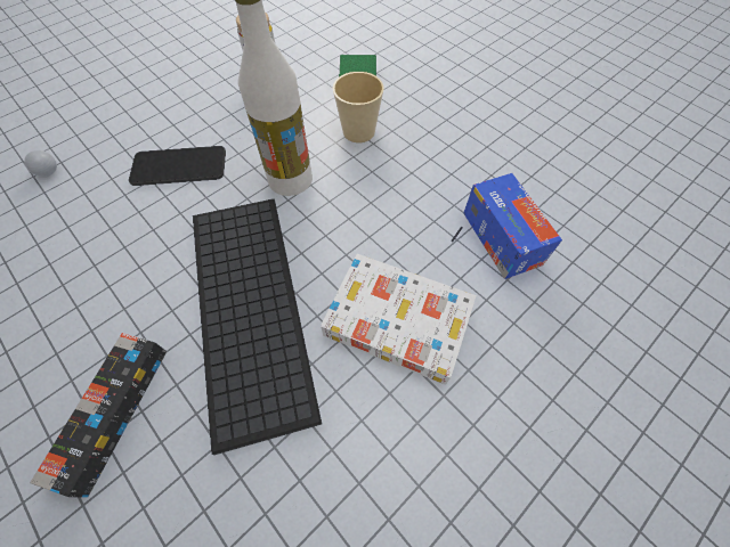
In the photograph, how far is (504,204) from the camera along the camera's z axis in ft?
1.867

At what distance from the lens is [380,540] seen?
1.417 feet

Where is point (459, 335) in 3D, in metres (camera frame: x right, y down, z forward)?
(0.119, 0.079, 0.509)

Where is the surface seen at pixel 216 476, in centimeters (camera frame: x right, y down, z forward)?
(-17.2, 23.5, 46.2)

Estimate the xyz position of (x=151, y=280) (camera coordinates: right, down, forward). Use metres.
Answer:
(-0.314, 0.011, 0.588)

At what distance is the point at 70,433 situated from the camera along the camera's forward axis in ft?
1.478

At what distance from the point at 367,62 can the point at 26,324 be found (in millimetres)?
724

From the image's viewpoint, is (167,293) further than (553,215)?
No

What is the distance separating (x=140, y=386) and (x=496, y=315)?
18.67 inches

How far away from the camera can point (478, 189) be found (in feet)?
1.911

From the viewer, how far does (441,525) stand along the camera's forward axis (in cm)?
43.8

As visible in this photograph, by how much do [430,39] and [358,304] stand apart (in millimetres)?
681

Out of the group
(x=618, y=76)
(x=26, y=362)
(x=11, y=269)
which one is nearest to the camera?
(x=26, y=362)

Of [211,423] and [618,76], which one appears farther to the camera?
[618,76]

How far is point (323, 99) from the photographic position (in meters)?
0.786

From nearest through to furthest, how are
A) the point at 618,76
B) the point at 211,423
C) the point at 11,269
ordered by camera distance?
the point at 211,423, the point at 11,269, the point at 618,76

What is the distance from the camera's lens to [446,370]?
0.486m

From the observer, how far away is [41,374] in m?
0.520

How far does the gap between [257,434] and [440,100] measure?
0.673m

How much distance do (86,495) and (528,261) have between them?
0.613 metres

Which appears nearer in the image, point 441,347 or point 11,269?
point 441,347

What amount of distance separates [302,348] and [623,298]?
0.459 m

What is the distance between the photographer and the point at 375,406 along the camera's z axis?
1.643 ft
